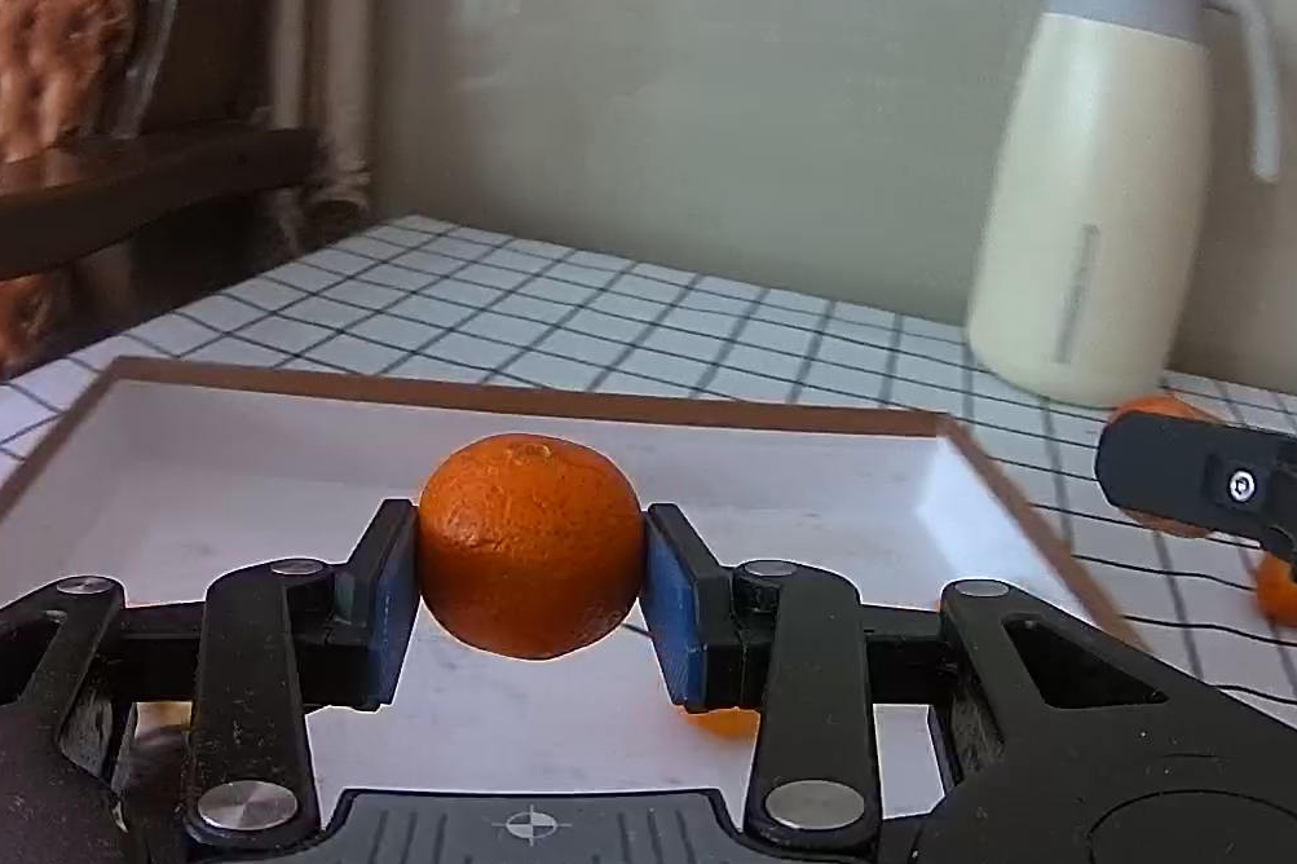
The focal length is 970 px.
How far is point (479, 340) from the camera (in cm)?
53.0
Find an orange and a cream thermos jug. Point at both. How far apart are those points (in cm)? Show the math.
Orange: pixel (529, 529), depth ≈ 13.1 cm
Cream thermos jug: pixel (1103, 155), depth ≈ 45.5 cm
Offset across the image ≈ 32.8 cm
Depth offset = 45.5 - 13.1 = 32.4 cm
Total distance = sqrt(offset across the image^2 + depth offset^2) = sqrt(32.8^2 + 32.4^2) = 46.1 cm
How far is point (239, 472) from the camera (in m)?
0.356
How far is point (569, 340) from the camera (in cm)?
54.0
